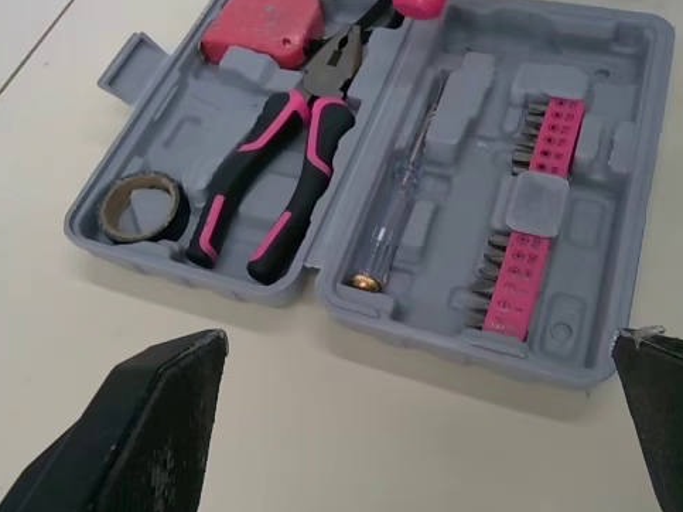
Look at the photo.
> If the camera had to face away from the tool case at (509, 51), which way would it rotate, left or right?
left
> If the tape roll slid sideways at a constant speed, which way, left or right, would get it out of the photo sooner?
left
